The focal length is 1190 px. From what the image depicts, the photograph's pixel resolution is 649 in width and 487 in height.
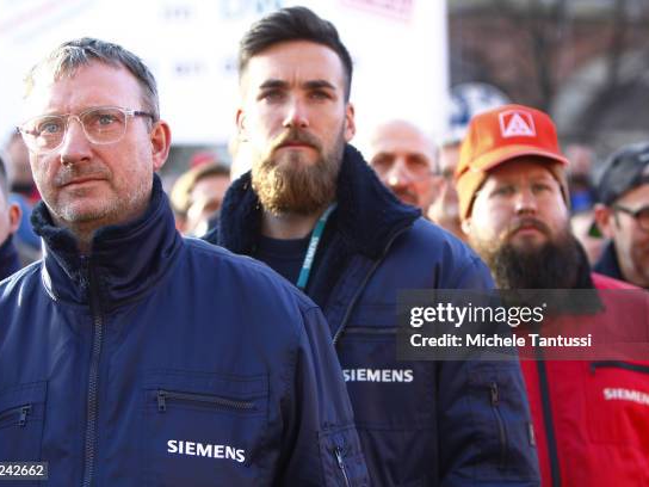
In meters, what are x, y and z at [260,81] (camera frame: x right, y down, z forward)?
(-0.21, -0.52, 3.87)

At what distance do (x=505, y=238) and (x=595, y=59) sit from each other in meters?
23.4

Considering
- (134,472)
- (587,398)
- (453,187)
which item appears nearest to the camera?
(134,472)

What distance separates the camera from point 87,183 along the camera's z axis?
2858 mm

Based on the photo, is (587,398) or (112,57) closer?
(112,57)

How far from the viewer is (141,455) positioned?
2608 mm

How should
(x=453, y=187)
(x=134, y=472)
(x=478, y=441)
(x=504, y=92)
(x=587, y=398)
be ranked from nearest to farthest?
(x=134, y=472) → (x=478, y=441) → (x=587, y=398) → (x=453, y=187) → (x=504, y=92)

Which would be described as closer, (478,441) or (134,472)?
(134,472)

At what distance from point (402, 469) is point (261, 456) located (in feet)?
2.37

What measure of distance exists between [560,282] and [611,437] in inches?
26.2

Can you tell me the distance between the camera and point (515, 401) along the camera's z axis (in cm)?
337

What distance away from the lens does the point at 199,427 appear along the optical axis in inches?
104

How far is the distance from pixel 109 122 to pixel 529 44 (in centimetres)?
2131

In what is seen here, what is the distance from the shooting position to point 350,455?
2.81 m

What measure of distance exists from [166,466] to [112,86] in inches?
37.0

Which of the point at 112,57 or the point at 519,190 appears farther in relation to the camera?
the point at 519,190

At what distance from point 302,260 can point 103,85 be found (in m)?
1.00

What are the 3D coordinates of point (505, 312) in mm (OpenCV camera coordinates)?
(565, 215, 3730)

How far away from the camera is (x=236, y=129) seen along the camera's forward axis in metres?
4.20

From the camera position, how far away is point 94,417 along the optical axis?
8.67ft

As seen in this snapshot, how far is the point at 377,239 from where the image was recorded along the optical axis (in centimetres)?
352

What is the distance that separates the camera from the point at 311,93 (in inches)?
150

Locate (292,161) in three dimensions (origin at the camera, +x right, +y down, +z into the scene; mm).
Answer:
(-99, -255, 3727)
